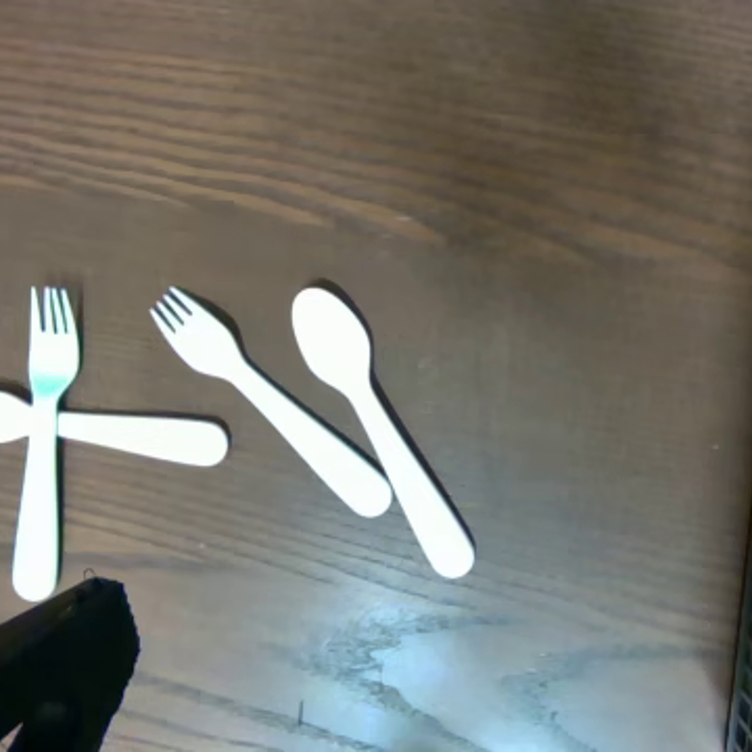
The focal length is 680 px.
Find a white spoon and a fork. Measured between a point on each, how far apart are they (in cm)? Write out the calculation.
White spoon: at (331, 333), depth: about 34.4 cm
Fork: at (205, 343), depth: about 34.8 cm
Difference across the image: about 6.5 cm
Depth difference = 34.8 - 34.4 = 0.4 cm
Total distance = sqrt(difference across the image^2 + depth difference^2) = sqrt(6.5^2 + 0.4^2) = 6.5 cm
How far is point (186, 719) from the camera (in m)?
0.345
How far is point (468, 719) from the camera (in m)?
0.337
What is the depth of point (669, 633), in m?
0.333
